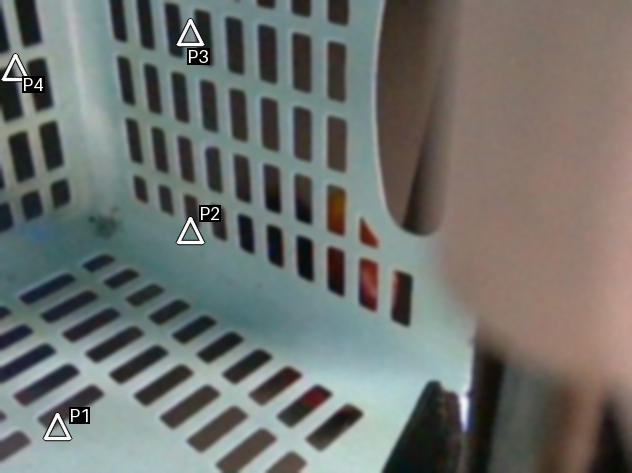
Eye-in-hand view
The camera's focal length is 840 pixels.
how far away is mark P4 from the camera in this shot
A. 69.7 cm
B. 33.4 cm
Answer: B
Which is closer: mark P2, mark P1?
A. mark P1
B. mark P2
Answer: A
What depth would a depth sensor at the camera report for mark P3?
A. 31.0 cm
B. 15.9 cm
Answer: A
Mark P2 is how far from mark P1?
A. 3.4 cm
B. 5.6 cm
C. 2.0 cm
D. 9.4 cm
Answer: D
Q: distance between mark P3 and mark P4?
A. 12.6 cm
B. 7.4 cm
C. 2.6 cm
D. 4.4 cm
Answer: B
